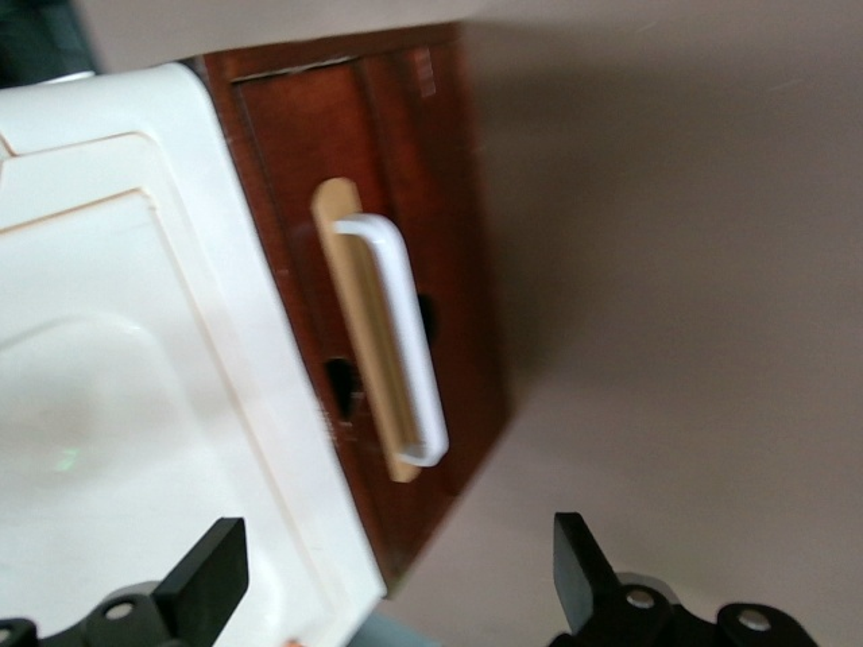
The remaining forward travel before the fingers are even with the white handle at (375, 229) is 11.5 cm.
For a straight-on approach to the white handle, shift the end effector 1.7 cm left and 8.5 cm up.
